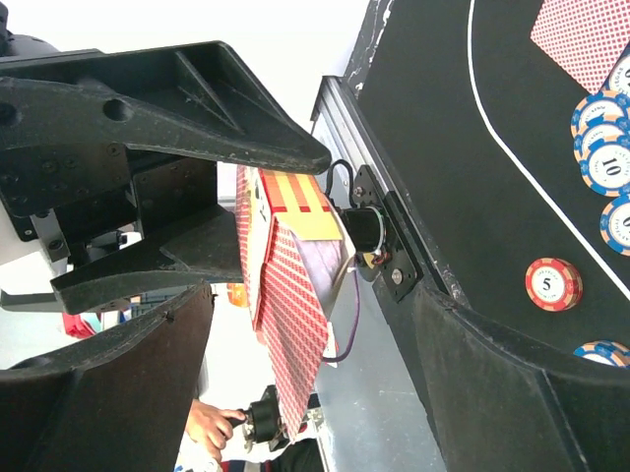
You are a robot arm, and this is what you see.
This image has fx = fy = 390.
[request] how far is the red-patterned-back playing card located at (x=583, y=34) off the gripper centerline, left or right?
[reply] From here, 18.1cm right.
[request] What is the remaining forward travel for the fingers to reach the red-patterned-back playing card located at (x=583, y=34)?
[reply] 19.0cm forward.
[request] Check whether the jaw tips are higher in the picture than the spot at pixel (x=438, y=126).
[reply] No.
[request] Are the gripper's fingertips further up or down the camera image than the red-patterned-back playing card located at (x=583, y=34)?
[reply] In the camera image, the gripper's fingertips appear further down.
